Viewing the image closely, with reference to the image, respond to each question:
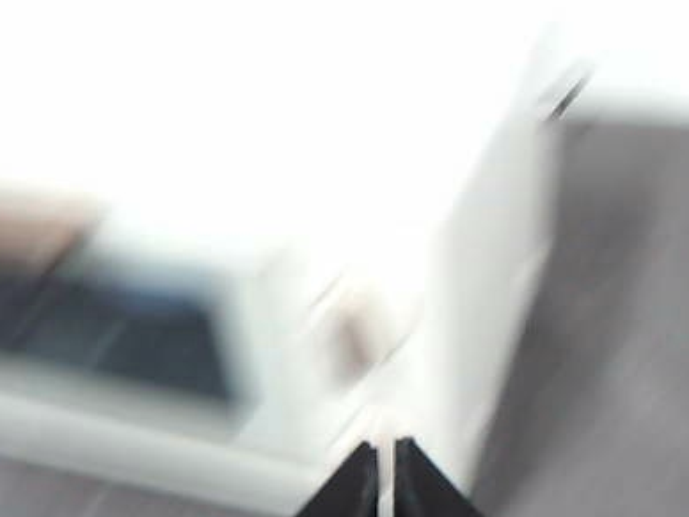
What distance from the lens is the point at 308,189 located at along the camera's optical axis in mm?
292

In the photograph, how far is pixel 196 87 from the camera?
37.1 cm

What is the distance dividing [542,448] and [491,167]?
7.15 inches

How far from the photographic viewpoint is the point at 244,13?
17.01 inches

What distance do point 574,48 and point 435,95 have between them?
0.401 m

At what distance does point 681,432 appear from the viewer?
0.431 m

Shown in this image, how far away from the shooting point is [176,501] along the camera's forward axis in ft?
1.462

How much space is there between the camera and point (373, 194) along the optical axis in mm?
284

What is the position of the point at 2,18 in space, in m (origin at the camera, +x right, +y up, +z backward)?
(-0.195, 0.137, -0.474)

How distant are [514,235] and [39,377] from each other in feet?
0.885

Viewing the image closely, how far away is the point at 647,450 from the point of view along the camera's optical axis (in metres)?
0.424

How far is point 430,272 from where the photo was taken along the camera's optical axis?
28.2 centimetres

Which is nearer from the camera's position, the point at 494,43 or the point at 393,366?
the point at 393,366

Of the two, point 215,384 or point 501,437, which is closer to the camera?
point 215,384

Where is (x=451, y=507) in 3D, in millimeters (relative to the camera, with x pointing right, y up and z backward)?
(13, -30, -96)

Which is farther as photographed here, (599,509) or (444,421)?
(599,509)

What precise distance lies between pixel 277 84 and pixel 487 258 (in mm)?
123

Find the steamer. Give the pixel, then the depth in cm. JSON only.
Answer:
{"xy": [190, 205], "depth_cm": 30.9}
